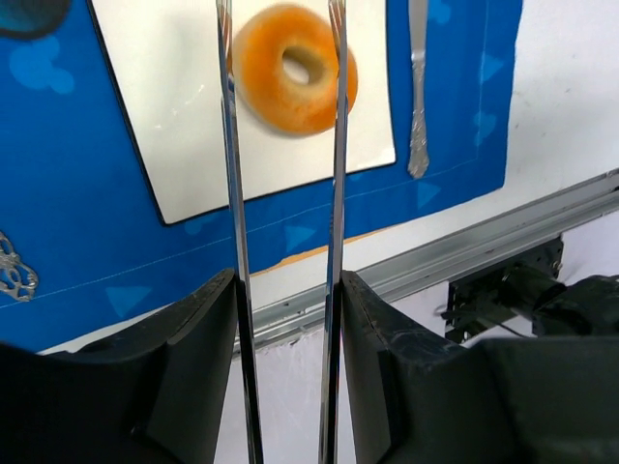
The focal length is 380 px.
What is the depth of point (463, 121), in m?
0.390
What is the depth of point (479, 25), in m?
0.355
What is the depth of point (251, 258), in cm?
34.8
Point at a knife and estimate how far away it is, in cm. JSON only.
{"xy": [418, 150], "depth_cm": 38.0}
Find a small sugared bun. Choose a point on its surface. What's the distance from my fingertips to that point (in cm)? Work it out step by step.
Where the fingertips would meet: pixel (288, 278), depth ≈ 14.9 cm
Small sugared bun: pixel (284, 33), depth ≈ 25.2 cm
Ahead = object depth - fingertip depth = 25.2 - 14.9 = 10.3 cm
Right of the fingertips ≈ -0.6 cm
Down from the fingertips ≈ -15.2 cm
Straight-line distance = √(ahead² + right² + down²) = √(10.3² + (-0.6)² + (-15.2)²) = 18.4 cm
